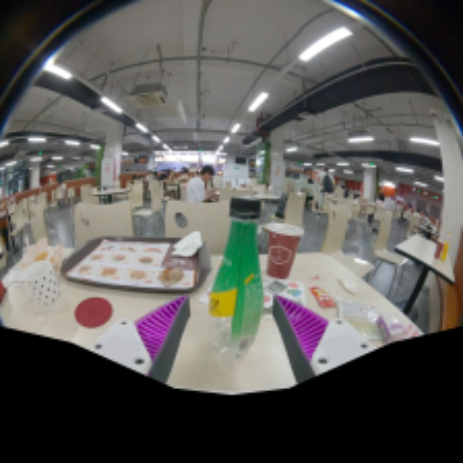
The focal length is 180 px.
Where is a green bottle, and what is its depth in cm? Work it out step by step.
Position in the image: (240, 286)
Opposite edges: (218, 278), (261, 278)
Size in pixels = 261 - 218 = 43 px
Physical size ≈ 4.2 cm
Depth = focal length · physical size / size in pixels = 180 · 4.2 / 43 = 17.6 cm
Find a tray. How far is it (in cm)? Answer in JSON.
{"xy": [129, 263], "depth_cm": 41.4}
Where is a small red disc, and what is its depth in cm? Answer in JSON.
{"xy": [94, 313], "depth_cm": 22.7}
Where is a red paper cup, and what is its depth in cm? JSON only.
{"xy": [282, 249], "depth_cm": 40.2}
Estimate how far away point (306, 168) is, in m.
7.294
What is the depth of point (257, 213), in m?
0.157
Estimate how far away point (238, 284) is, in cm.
16.6
